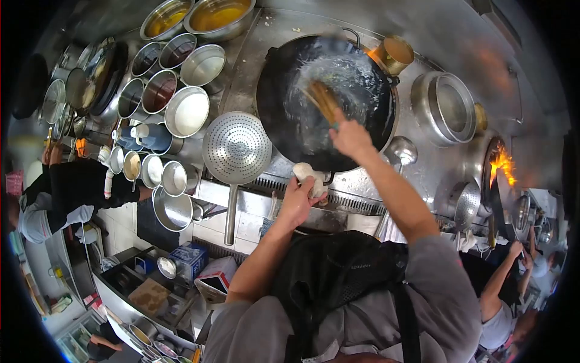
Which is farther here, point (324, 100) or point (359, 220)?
point (359, 220)

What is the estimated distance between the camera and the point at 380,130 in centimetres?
53.2

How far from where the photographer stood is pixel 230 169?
63.9 cm

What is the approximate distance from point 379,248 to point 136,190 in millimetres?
1452

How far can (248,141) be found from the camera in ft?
2.08

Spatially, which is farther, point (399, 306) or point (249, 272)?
point (249, 272)

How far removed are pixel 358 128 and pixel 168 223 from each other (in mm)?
945

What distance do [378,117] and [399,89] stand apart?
33.0 centimetres

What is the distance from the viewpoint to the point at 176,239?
1.38 metres

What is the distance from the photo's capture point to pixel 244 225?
1.40 meters

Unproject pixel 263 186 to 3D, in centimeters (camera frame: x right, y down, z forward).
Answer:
(-10.3, 3.5, 69.7)

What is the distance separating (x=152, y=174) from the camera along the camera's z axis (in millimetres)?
573

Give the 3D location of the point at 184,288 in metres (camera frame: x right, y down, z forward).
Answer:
(-0.836, 0.877, 1.105)

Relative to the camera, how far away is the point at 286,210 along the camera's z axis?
0.41 metres

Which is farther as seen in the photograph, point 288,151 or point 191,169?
point 191,169

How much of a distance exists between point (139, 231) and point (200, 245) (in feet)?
2.60

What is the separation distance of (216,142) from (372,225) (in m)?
0.63

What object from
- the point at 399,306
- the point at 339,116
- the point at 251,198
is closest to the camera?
the point at 399,306

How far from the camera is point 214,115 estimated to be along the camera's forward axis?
585 mm

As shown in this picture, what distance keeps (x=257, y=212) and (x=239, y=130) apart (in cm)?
29.3

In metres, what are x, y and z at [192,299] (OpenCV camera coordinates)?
(-0.695, 0.865, 0.979)

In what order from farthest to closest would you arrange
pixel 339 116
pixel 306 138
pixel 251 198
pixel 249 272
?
pixel 251 198 → pixel 306 138 → pixel 339 116 → pixel 249 272

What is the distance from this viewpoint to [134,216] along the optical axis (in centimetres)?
137.8
